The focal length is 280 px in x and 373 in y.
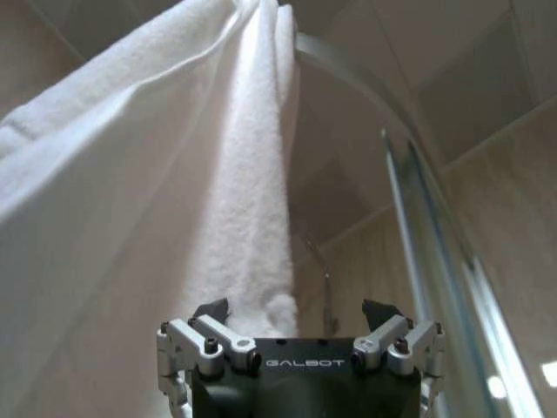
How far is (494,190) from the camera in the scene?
0.822 metres

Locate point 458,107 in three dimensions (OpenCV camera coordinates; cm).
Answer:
(58.3, -25.5, 90.9)

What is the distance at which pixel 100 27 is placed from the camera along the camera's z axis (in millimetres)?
975

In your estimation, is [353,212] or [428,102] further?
[353,212]

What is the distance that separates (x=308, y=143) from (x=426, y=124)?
409 millimetres

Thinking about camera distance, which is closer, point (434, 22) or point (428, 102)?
point (434, 22)

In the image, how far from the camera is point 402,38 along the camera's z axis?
33.09 inches

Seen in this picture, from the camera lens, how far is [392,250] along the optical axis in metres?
1.027

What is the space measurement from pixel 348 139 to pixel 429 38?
0.337 meters

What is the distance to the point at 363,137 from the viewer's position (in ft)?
3.348

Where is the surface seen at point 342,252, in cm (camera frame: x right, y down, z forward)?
(26.5, 12.8, 118.2)

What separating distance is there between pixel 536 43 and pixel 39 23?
5.115ft

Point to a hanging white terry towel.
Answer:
(131, 200)

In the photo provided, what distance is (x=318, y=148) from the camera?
1073mm

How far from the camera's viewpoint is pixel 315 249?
4.160 ft

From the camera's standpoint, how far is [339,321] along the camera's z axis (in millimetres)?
1003

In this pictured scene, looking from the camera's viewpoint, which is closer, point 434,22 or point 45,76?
point 434,22

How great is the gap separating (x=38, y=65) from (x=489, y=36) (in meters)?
1.382
